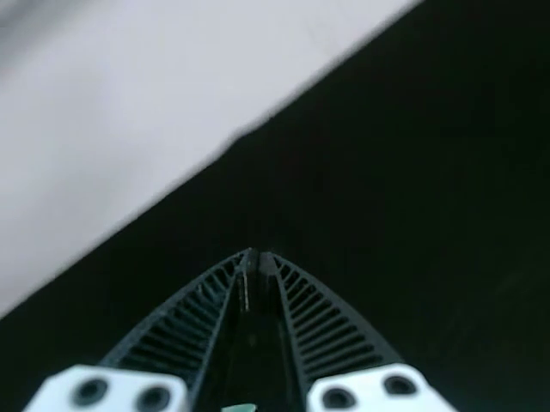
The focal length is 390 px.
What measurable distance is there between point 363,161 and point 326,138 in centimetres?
4.9

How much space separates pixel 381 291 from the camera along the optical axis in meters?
0.34

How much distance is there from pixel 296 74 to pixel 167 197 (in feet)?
0.69

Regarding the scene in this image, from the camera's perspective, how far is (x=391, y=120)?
0.40 metres

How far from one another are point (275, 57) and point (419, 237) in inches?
9.41

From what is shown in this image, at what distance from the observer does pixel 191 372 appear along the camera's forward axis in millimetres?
83

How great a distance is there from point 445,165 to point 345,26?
0.632 ft

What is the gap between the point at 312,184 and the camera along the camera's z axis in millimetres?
406

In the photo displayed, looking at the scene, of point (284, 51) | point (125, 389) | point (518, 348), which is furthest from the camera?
point (284, 51)

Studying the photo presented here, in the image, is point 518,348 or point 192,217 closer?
point 518,348

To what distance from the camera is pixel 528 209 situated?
31.7cm

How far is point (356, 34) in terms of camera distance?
441 mm

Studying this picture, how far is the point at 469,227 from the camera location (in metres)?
0.33

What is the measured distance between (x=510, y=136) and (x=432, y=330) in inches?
7.22

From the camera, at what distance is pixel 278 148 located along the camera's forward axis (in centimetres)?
43.7

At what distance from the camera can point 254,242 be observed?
0.41 metres

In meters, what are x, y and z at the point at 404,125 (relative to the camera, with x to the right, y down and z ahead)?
(0.132, -0.075, 0.390)

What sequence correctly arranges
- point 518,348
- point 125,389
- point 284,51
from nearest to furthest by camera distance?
1. point 125,389
2. point 518,348
3. point 284,51

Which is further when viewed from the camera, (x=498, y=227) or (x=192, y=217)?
(x=192, y=217)

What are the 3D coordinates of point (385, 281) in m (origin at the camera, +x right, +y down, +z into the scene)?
(0.100, 0.071, 0.343)

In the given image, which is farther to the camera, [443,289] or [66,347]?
[66,347]

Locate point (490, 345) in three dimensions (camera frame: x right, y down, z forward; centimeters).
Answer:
(16.4, 10.9, 29.4)

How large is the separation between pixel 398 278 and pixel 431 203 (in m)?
0.07
